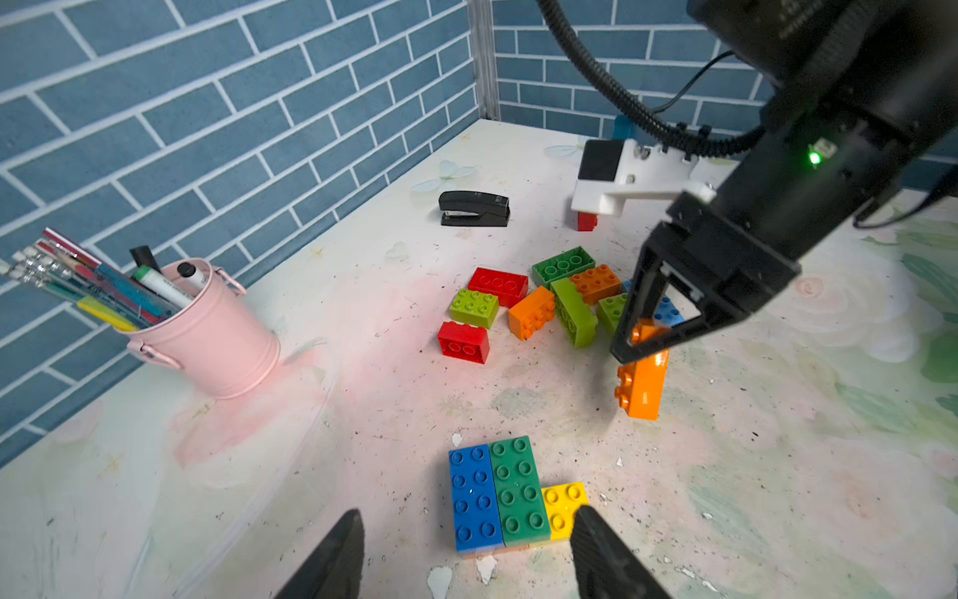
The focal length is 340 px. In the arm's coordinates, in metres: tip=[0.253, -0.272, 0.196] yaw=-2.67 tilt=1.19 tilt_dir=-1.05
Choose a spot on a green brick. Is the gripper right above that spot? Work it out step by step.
Green brick: pixel (524, 516)
Going straight down, the gripper lands at: (508, 585)
Offset right in the picture ≈ 0.016 m
Offset up in the picture ≈ 0.031 m
Picture right, in the arm's axes = (cos(yaw), sin(yaw)) = (cos(-2.67), sin(-2.67)) = (-0.891, -0.454)
Picture up, in the arm's axes = (-sin(yaw), cos(yaw)) = (0.454, -0.891)
Move = offset right × picture right + offset up × picture up = 0.016 × (-0.891, -0.454) + 0.031 × (0.454, -0.891) = (0.000, -0.035) m
New position = tip + move = (0.253, -0.272) + (0.000, -0.035) = (0.253, -0.307) m
Distance to move = √(0.000² + (-0.035)²) = 0.035 m
Lined up (within 0.02 m)? 0.035 ≥ 0.02, so no
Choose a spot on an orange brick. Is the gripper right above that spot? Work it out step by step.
Orange brick: pixel (597, 283)
Going straight down, the gripper lands at: (508, 585)
Offset right in the picture ≈ 0.118 m
Offset up in the picture ≈ 0.240 m
Picture right, in the arm's axes = (cos(yaw), sin(yaw)) = (cos(-2.67), sin(-2.67)) = (-0.891, -0.454)
Picture up, in the arm's axes = (-sin(yaw), cos(yaw)) = (0.454, -0.891)
Move = offset right × picture right + offset up × picture up = 0.118 × (-0.891, -0.454) + 0.240 × (0.454, -0.891) = (0.004, -0.267) m
New position = tip + move = (0.253, -0.272) + (0.004, -0.267) = (0.257, -0.539) m
Distance to move = √(0.004² + (-0.267)²) = 0.267 m
Lined up (within 0.02 m)? 0.267 ≥ 0.02, so no
